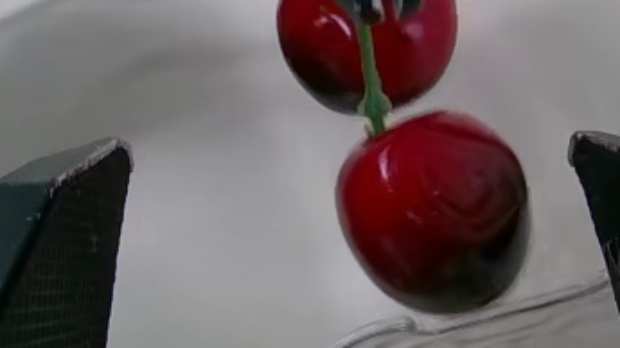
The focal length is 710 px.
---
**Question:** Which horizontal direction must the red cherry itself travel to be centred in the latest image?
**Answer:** left

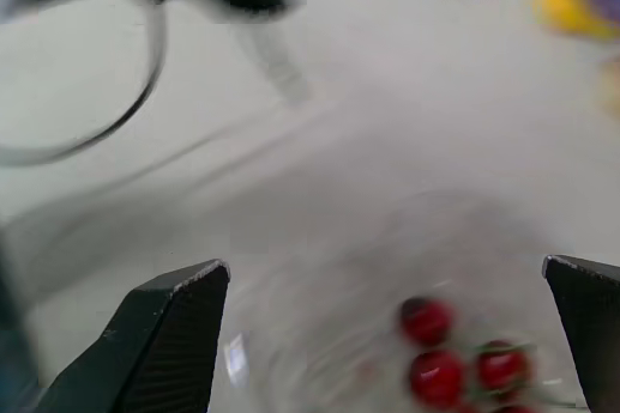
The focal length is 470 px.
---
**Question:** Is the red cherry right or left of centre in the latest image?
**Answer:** right

